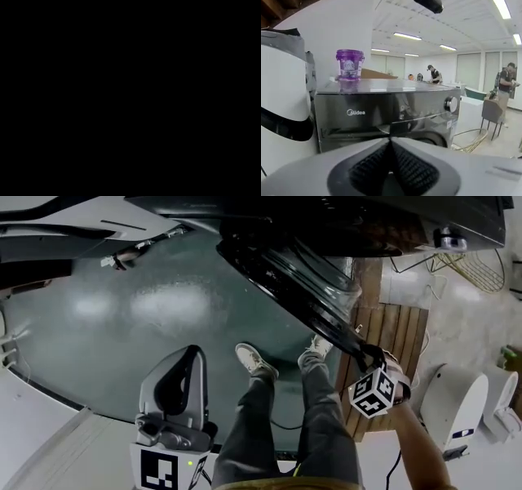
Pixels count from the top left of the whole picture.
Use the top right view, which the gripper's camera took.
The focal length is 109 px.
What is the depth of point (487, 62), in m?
4.073
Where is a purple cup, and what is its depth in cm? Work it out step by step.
Position in the image: (349, 63)
Edges: (338, 64), (361, 64)
Span in pixels = 361 − 338 = 23 px
Actual span ≈ 13.1 cm
Distance = focal length × actual span ÷ span in pixels = 109 × 13.1 ÷ 23 = 62.1 cm
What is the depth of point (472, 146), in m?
0.689
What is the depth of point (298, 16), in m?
1.128
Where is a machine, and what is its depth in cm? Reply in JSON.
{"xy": [383, 111], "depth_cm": 29.7}
